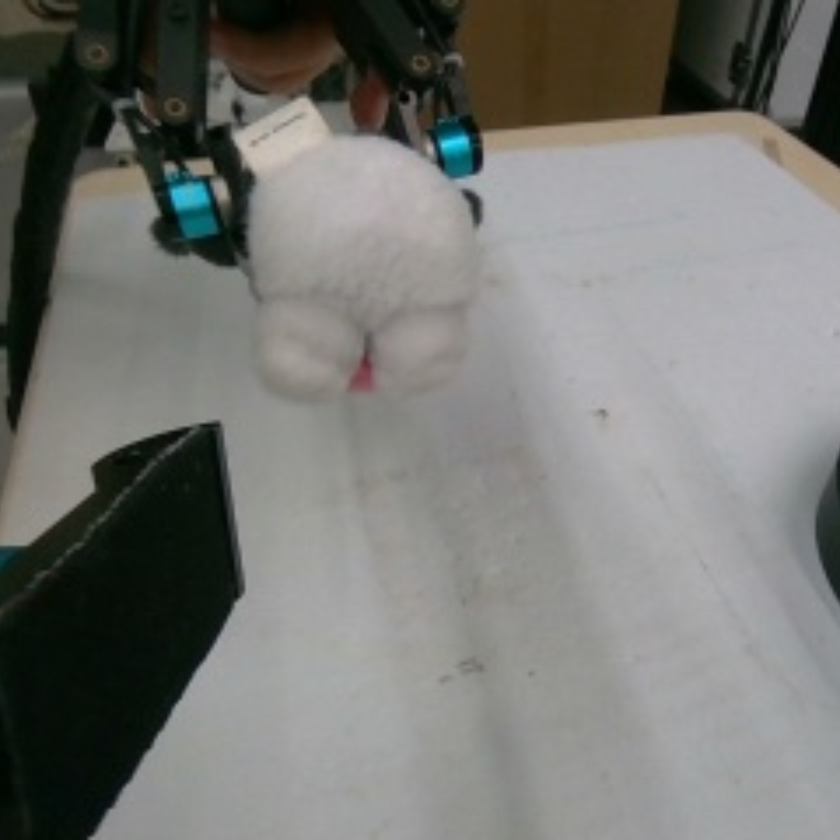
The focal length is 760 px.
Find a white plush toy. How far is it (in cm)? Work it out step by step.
Pixel: (362, 264)
Endpoints: (245, 252), (476, 239)
Apparent size = sqrt((476 - 245)^2 + (252 - 239)^2) = 231 px
Actual size: about 4.4 cm
Distance from the camera = focal length * actual size / apparent size = 760 * 4.4 / 231 = 14.5 cm
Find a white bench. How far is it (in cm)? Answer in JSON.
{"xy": [610, 435], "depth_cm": 35.2}
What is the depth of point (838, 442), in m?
0.35
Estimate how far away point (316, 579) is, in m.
0.29
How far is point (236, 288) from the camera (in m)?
0.43
